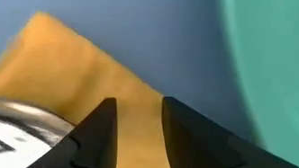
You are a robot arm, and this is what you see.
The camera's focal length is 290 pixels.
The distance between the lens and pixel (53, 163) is 61 millimetres.
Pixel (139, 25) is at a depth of 120 millimetres.
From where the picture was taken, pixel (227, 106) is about 135 millimetres away.
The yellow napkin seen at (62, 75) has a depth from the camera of 107 millimetres.
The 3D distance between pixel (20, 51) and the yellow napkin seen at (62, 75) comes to 18 millimetres.
